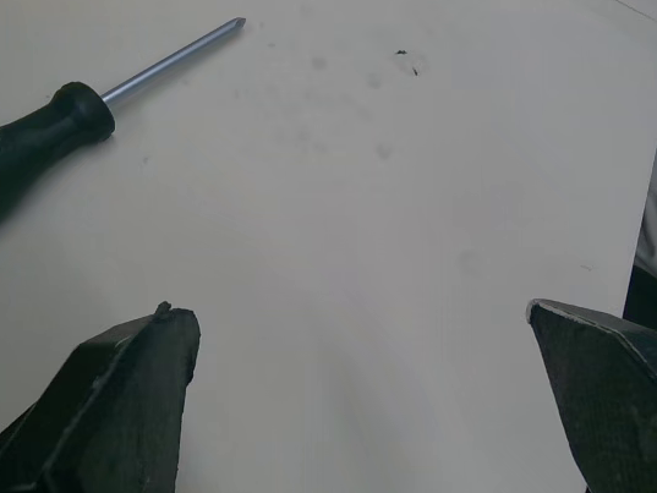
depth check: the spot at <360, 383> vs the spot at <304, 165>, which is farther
The spot at <304, 165>.
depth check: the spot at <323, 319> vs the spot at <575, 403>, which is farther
The spot at <323, 319>.
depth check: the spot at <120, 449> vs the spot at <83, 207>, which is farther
The spot at <83, 207>.
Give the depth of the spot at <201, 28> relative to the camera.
7.5 inches.
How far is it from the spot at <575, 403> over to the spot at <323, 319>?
3.4 inches.
